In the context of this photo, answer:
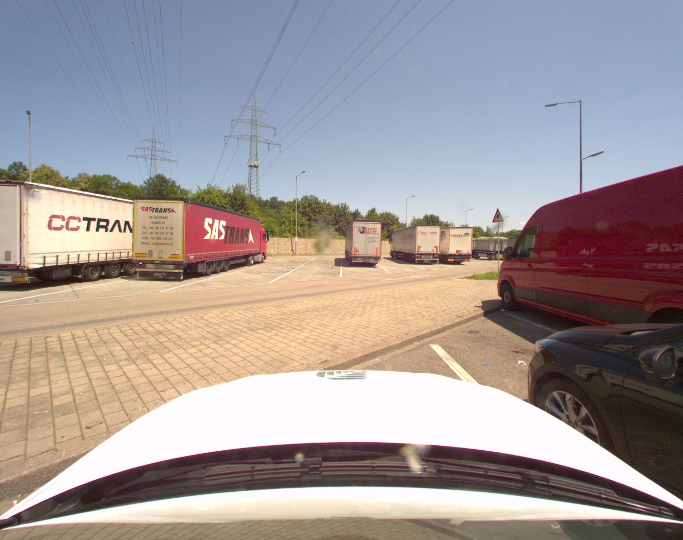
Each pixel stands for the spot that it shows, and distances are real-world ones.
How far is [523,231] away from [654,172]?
3.38 meters

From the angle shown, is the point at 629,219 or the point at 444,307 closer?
the point at 629,219

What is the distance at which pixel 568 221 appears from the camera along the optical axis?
576cm

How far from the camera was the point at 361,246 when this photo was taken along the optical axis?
88.4ft

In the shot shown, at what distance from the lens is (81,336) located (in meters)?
5.12

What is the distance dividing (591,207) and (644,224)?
109 cm

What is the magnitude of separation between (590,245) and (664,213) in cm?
130

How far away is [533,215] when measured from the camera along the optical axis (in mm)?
7009

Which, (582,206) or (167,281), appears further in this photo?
(167,281)

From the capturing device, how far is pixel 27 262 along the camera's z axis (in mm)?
11462

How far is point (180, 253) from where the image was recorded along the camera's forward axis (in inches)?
575

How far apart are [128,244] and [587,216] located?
19392 millimetres

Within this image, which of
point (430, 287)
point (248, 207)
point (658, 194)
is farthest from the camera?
point (248, 207)

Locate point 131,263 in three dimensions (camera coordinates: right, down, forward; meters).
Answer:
(-10.05, -0.33, 14.89)

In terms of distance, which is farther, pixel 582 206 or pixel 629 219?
pixel 582 206

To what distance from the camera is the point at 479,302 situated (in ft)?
28.7

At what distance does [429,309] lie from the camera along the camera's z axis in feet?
25.3

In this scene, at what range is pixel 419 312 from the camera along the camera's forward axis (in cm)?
740

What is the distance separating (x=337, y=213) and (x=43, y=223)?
49454mm

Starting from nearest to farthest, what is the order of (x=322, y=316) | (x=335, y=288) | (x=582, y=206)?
(x=582, y=206) → (x=322, y=316) → (x=335, y=288)

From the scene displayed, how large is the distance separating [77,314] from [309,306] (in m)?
5.81

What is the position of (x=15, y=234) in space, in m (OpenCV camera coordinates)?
(-11.88, -1.27, 11.21)

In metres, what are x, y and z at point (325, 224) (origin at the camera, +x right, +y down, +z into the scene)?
(-3.04, -8.25, 56.88)
